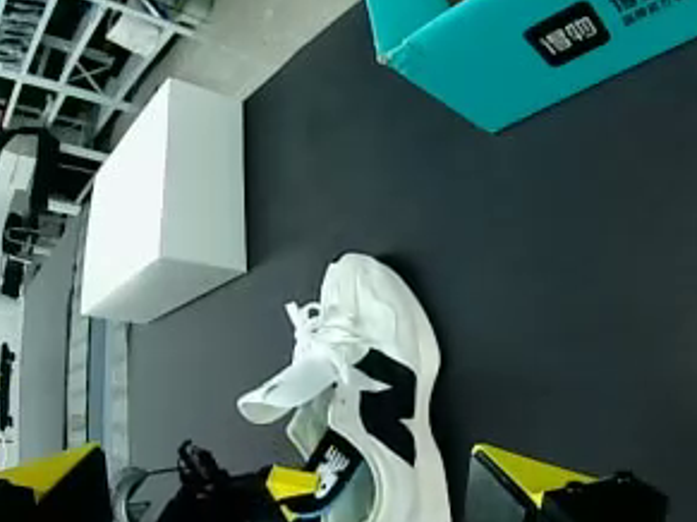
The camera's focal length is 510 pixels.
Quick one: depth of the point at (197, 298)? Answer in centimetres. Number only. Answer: 81.3
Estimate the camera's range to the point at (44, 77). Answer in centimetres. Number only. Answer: 345.0
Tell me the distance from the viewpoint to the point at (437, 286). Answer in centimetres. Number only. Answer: 47.6
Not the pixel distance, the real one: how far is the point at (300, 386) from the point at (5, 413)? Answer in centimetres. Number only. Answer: 379.1
